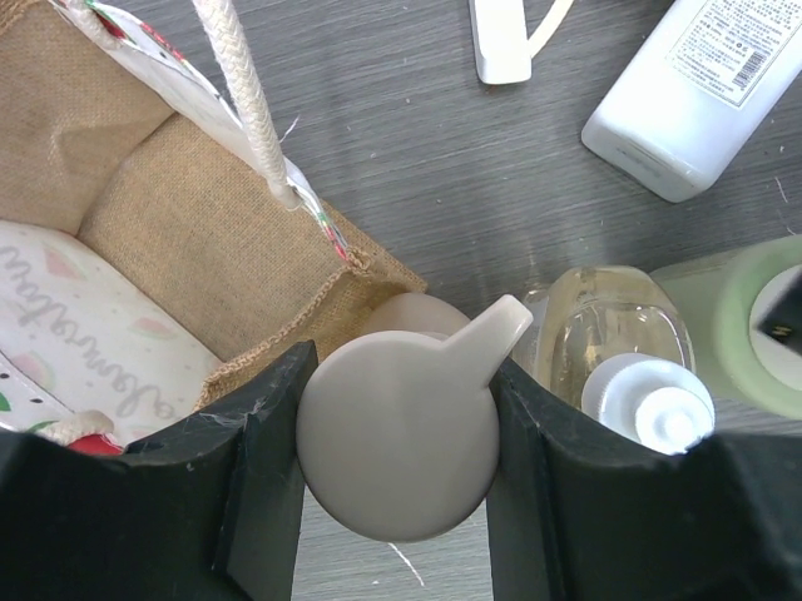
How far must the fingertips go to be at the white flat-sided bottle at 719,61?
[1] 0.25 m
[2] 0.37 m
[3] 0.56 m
[1] 0.25 m
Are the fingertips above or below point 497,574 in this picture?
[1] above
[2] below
[1] above
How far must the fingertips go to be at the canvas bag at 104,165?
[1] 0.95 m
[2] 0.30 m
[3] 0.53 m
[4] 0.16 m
[2] 0.30 m
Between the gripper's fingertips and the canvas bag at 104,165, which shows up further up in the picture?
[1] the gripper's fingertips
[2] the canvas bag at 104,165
[2] the canvas bag at 104,165
